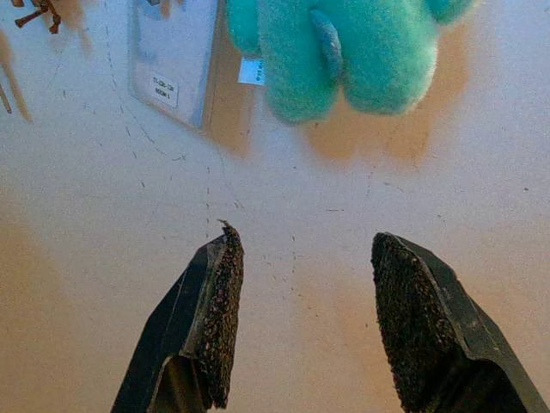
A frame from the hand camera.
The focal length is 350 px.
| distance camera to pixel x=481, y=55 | 0.159 meters |
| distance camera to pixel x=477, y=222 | 0.196 meters |
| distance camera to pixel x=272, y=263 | 0.238 meters |
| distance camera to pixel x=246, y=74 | 0.173 meters |
